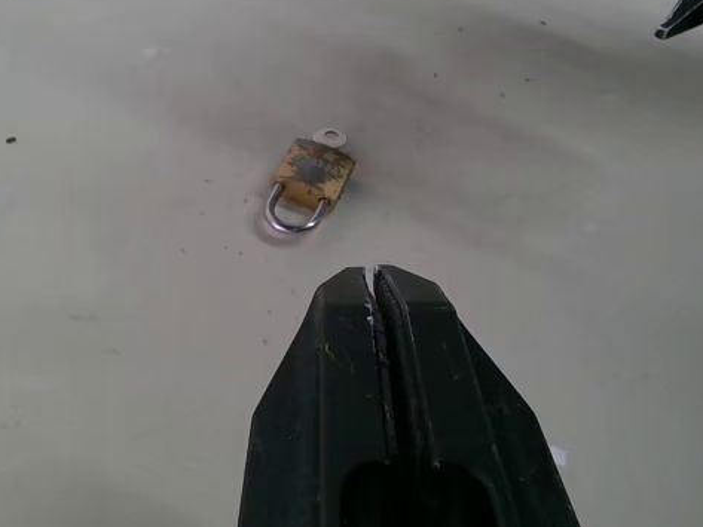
**Question:** Is the brass padlock at x=312, y=172 small enough across to fit a 40 mm opening? Reply YES or NO.
**Answer:** YES

**Question:** The brass padlock at x=312, y=172 is how far from the camera?
**Answer:** Somewhere near 196 mm.

